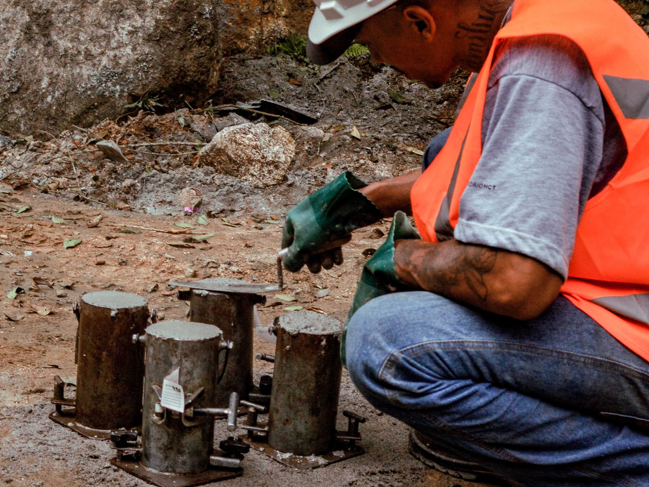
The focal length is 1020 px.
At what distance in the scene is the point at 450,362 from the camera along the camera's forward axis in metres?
2.08

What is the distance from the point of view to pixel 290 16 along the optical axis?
6792mm

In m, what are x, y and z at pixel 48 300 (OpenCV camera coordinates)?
(-1.03, 0.21, 3.77)

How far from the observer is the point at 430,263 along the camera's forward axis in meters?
2.08

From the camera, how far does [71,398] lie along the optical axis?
9.44ft

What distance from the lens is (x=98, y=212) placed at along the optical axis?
16.6 feet

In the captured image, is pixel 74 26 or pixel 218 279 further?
pixel 74 26

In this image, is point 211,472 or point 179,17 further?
point 179,17

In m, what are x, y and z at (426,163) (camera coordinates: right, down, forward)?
(0.27, -0.21, 2.73)

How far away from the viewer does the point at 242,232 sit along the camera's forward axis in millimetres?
4867

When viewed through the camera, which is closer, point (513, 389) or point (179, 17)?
point (513, 389)

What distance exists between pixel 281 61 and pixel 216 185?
4.99ft

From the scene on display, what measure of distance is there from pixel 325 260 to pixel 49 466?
0.88m

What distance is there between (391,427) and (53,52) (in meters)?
3.84

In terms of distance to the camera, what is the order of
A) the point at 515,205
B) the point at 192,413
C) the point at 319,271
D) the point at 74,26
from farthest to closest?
1. the point at 74,26
2. the point at 319,271
3. the point at 192,413
4. the point at 515,205

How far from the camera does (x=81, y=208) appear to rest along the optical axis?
511 centimetres

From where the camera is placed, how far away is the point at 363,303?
2467 mm

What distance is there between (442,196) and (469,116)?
0.18 meters

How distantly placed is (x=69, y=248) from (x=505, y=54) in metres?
2.89

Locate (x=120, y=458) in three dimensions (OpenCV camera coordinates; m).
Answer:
(-0.50, 0.53, 2.49)

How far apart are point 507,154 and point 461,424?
0.61m

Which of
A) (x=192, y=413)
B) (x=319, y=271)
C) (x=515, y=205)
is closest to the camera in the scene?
(x=515, y=205)

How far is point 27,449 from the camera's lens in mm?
2527
